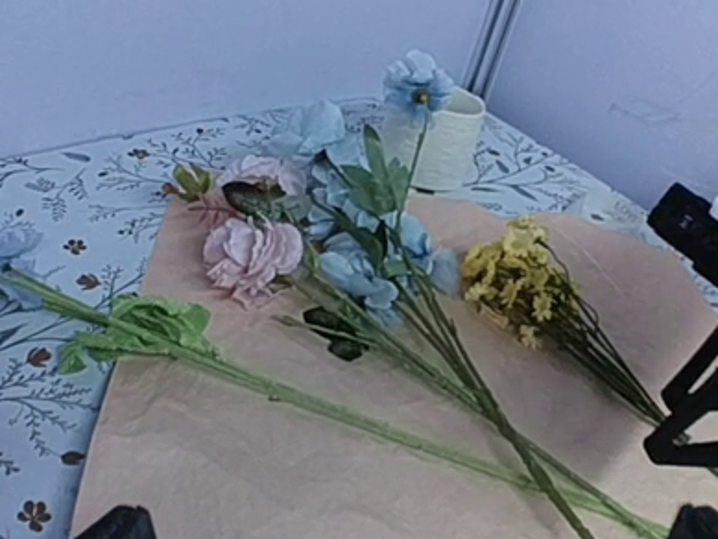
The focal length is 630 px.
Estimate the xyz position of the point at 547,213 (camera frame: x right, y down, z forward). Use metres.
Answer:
(0.194, -0.057, 0.628)

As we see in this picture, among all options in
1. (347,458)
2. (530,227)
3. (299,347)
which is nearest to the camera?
(347,458)

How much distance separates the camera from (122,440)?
0.981 feet

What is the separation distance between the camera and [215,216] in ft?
1.452

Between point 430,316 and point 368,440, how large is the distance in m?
0.124

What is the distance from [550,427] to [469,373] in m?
0.067

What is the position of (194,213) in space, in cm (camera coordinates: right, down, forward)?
(-13.1, -4.4, 48.7)

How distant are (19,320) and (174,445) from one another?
0.455ft

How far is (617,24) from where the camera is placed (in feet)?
2.388

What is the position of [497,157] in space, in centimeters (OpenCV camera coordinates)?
(16.4, -13.2, 72.5)

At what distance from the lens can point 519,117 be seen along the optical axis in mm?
881

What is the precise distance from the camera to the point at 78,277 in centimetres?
40.1

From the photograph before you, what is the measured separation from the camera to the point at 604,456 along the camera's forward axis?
381 mm

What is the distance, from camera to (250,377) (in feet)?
1.200

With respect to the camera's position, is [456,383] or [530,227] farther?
[530,227]

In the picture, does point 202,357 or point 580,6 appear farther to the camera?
point 580,6

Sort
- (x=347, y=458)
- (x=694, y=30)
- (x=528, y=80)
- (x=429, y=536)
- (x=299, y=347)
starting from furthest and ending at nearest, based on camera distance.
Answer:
(x=528, y=80), (x=694, y=30), (x=299, y=347), (x=347, y=458), (x=429, y=536)

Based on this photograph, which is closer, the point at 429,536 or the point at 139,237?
the point at 429,536

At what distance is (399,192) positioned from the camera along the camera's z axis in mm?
453

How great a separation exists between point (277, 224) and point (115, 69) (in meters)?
0.235

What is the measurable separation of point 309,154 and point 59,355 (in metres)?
0.229

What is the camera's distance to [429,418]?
0.378 meters

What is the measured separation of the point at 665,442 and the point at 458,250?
0.899 feet
